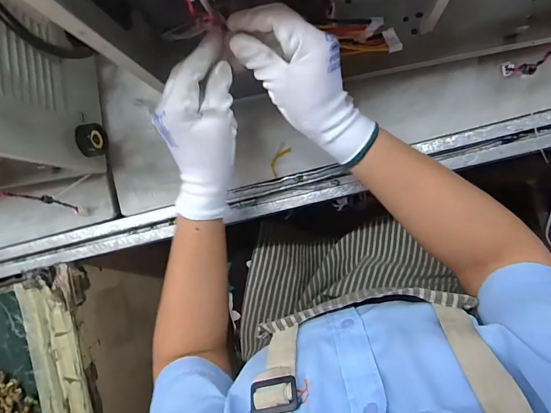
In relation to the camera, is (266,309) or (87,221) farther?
(266,309)

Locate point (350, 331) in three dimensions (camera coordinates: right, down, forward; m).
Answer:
(0.068, 0.114, 0.319)

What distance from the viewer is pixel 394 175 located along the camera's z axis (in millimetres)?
318

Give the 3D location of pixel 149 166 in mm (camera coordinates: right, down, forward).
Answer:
(-167, -53, 467)

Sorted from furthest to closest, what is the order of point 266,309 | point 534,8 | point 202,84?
point 266,309, point 534,8, point 202,84

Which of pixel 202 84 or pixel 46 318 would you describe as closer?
pixel 202 84

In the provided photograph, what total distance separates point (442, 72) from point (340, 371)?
0.341 metres

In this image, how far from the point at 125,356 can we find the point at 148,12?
18.96 inches

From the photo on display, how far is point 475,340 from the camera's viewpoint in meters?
0.276

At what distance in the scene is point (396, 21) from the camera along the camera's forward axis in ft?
1.323

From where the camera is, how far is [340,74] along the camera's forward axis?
30.6cm

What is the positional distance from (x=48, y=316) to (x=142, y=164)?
23.7 cm

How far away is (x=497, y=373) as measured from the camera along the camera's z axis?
0.244 m

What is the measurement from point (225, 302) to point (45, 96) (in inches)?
11.47

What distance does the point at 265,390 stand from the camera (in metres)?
0.280

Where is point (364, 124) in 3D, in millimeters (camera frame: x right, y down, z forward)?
(83, -76, 326)

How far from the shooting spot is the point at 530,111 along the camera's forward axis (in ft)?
1.281

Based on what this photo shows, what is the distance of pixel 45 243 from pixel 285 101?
40.8 centimetres

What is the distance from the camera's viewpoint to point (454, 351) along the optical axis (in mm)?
272

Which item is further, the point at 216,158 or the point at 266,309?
the point at 266,309

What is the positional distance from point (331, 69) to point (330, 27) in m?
0.128

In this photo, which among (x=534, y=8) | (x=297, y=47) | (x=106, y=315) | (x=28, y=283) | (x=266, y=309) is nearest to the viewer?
(x=297, y=47)

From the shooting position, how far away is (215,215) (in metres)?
0.349
